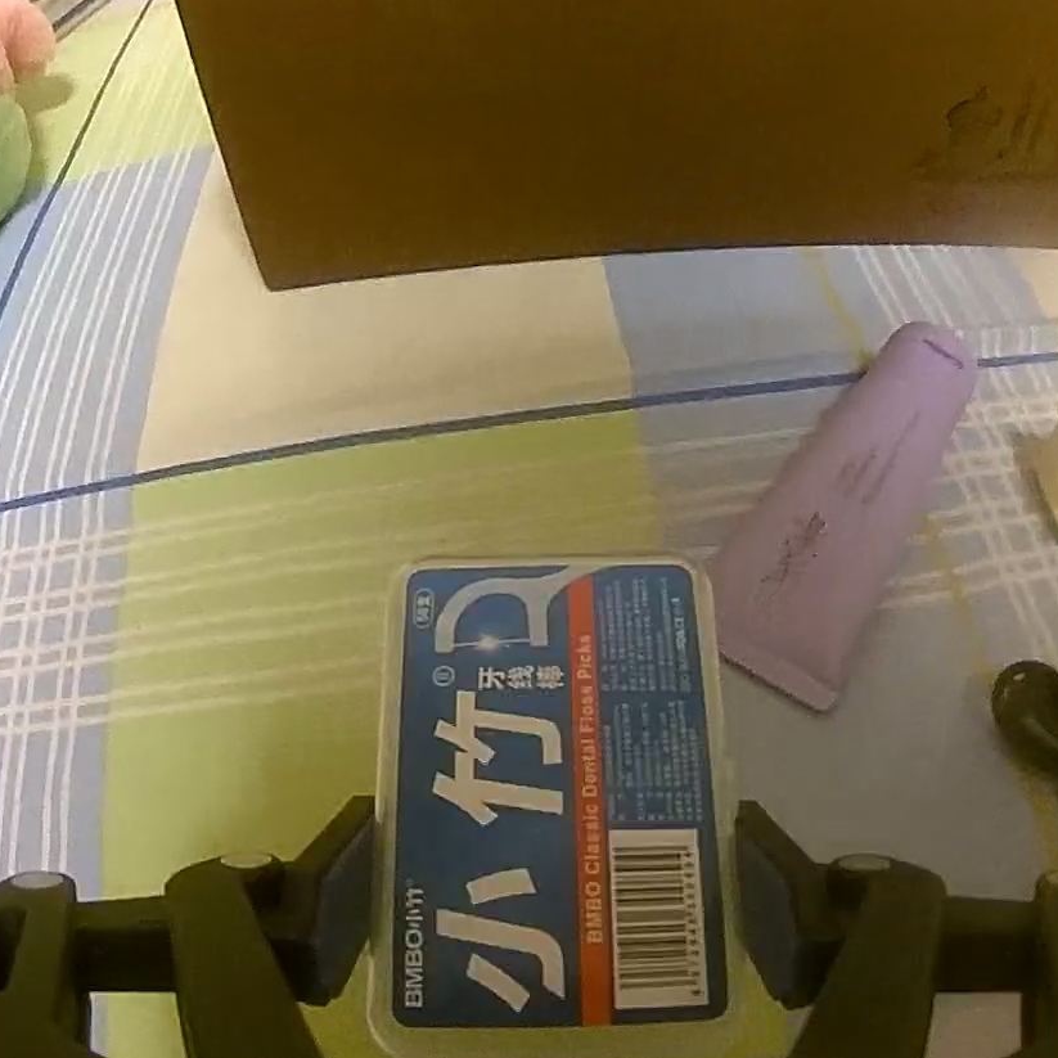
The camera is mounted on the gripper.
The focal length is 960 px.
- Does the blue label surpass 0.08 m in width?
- No.
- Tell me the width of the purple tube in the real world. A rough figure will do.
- About 0.04 m.
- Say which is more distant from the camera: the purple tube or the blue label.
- The purple tube.
